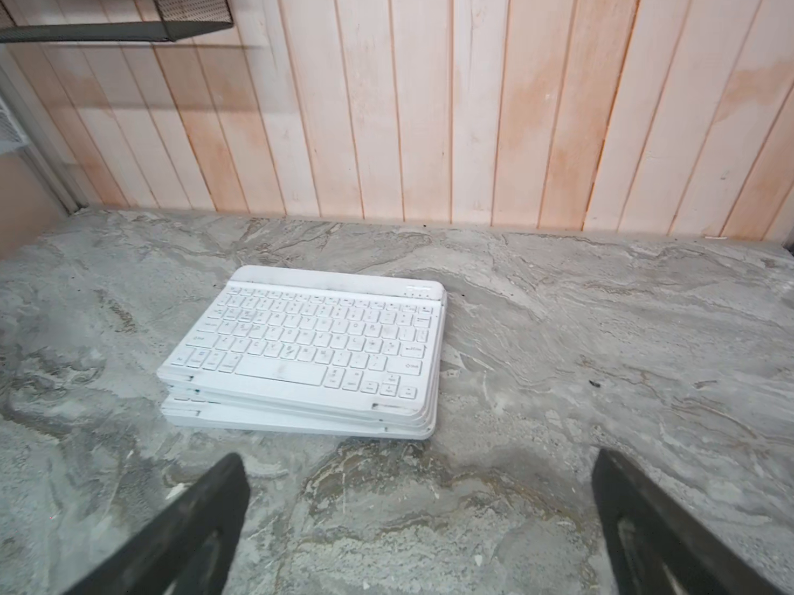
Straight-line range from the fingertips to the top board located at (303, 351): 295 mm.
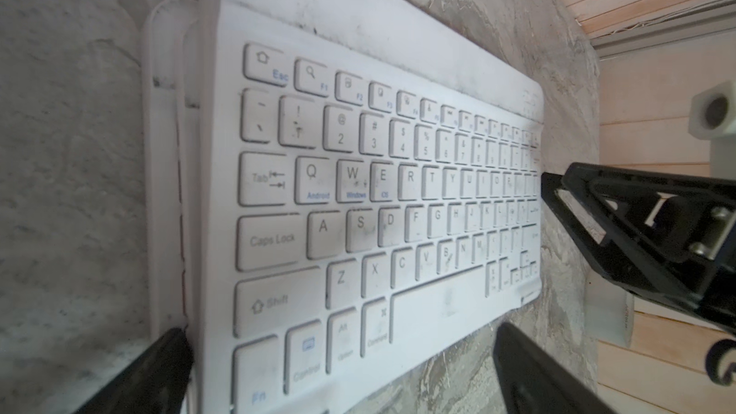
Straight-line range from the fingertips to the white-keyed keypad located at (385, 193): 54 mm.
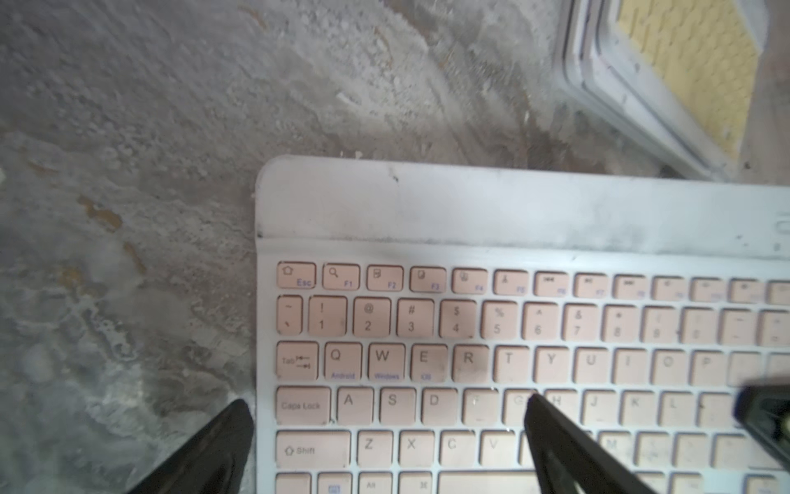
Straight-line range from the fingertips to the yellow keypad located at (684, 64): 268 mm.
